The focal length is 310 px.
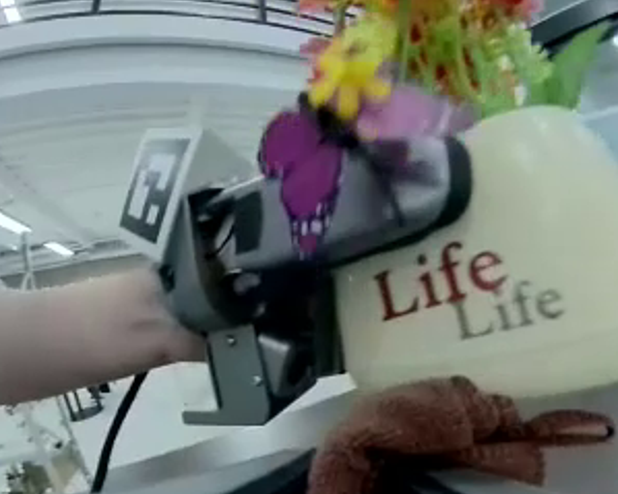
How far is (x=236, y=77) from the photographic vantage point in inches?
81.81

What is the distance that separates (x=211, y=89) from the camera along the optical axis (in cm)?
207.2

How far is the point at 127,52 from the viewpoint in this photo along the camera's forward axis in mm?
1819

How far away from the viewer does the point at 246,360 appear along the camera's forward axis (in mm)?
146

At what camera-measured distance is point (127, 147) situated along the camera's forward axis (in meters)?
3.045

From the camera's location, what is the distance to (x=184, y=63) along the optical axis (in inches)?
76.99

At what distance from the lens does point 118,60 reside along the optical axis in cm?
179.4

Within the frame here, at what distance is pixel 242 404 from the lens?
0.145 meters

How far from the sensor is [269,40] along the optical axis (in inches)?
84.21
